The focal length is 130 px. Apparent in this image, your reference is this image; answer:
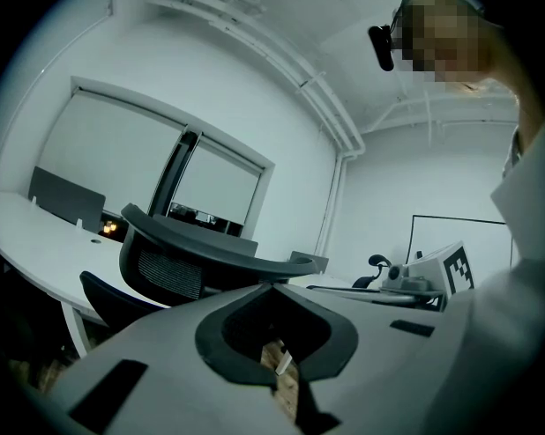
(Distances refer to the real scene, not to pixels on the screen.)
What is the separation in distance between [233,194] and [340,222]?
1568 mm

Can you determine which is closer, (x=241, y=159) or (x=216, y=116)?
(x=216, y=116)

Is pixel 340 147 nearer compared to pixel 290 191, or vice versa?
pixel 290 191

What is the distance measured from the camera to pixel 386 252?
1.326 metres

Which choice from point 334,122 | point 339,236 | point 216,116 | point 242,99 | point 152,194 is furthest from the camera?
point 339,236

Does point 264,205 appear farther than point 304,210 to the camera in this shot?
No

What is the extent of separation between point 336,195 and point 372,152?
3.276 feet

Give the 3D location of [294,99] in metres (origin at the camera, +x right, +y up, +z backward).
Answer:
(0.291, 1.500, -1.356)

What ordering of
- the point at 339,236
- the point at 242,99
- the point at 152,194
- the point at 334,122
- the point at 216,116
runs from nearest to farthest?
the point at 152,194 → the point at 216,116 → the point at 242,99 → the point at 334,122 → the point at 339,236

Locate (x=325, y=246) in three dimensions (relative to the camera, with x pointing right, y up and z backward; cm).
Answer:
(75.2, -41.6, -179.4)

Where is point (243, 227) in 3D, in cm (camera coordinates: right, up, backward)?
(-28.1, -10.0, -129.1)

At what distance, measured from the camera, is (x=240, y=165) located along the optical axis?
1.217 metres

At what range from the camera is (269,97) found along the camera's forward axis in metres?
1.135

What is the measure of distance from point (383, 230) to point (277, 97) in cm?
203.9

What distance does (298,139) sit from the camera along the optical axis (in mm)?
1410

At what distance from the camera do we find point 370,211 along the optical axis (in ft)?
5.291

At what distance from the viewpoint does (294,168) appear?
1393mm

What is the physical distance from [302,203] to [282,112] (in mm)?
1059

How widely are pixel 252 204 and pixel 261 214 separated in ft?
0.621

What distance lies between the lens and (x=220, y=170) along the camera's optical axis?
110.7 cm

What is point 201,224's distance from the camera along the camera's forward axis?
1056 mm

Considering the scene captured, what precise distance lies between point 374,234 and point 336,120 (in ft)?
5.119

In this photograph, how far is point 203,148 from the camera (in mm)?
996
